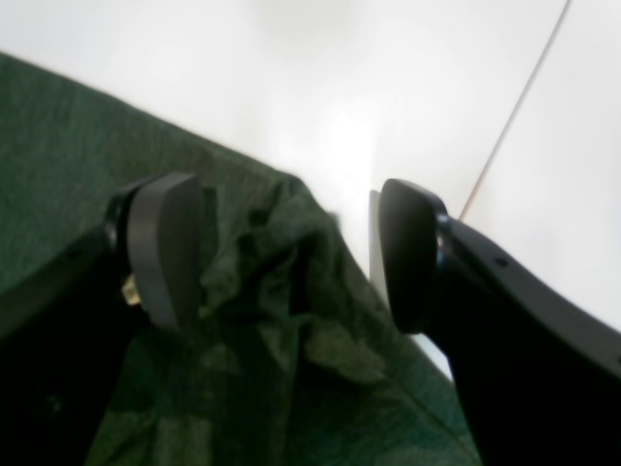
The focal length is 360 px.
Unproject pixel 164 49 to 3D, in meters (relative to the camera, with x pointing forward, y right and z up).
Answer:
(0.134, -0.057, 0.071)

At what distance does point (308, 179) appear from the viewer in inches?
5.29

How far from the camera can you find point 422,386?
12.2 centimetres

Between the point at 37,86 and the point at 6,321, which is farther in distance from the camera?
the point at 37,86

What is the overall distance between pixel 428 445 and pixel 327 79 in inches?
5.24

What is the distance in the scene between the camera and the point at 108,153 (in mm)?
120

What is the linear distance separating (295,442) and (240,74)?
13.6 centimetres

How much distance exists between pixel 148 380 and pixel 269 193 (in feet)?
0.266

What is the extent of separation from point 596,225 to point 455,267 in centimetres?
8.9

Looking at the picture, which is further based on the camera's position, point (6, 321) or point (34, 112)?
point (34, 112)

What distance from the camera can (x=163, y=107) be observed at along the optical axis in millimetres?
133

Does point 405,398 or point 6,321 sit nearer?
point 6,321

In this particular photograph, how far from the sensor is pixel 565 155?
0.132 m

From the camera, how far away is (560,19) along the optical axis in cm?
12.9

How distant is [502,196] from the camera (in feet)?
0.438

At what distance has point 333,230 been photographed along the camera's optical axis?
12.4 cm

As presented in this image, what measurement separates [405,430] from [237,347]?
0.063 meters

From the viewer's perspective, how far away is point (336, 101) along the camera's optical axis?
5.24 inches

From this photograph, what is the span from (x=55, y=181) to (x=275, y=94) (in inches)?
3.37

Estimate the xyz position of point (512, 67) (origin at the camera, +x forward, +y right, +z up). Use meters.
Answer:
(0.130, 0.071, 0.059)

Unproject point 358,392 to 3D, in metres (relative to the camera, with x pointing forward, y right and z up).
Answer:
(0.123, 0.016, -0.055)
